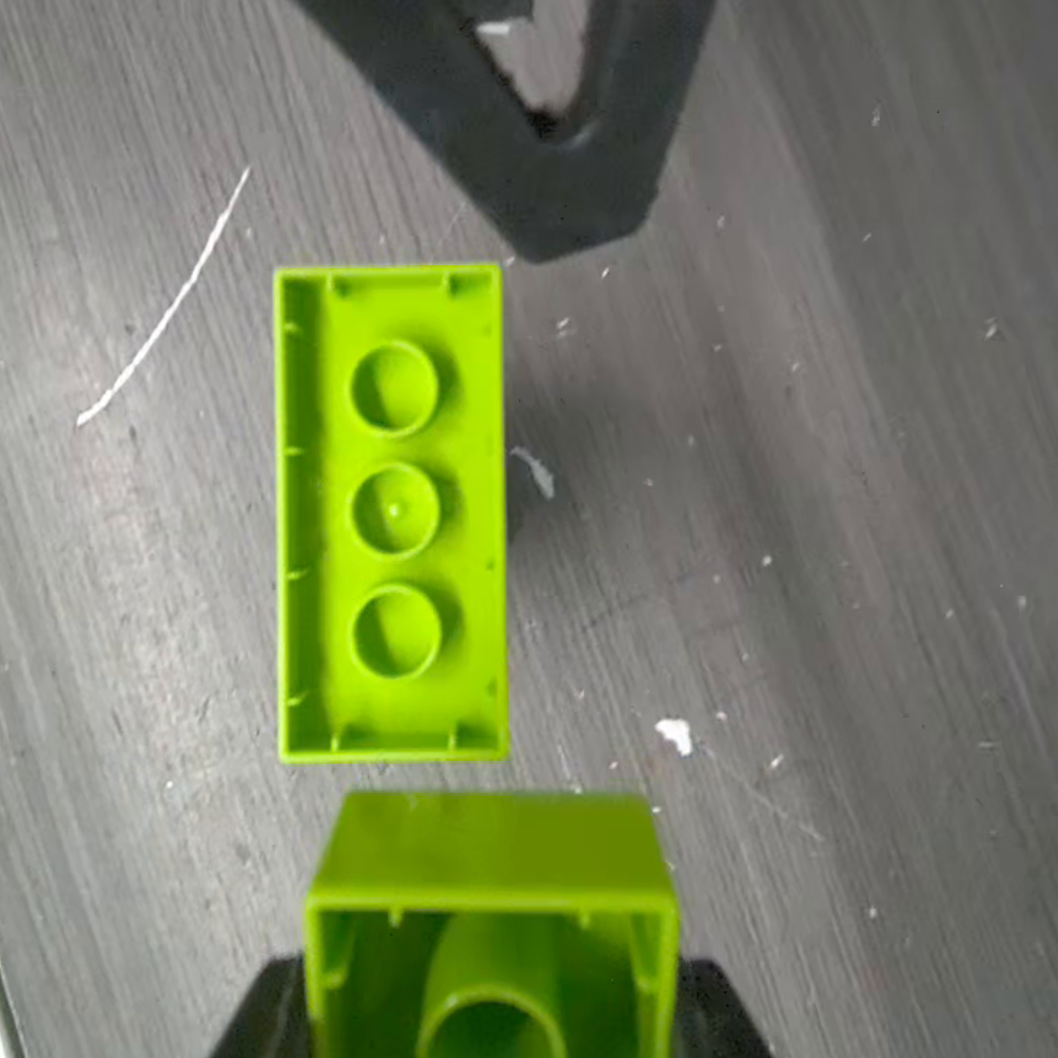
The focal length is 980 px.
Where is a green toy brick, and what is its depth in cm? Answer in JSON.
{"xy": [392, 339], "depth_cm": 13.3}
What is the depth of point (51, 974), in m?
0.260
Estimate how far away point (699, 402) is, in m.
0.260
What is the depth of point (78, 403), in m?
0.263
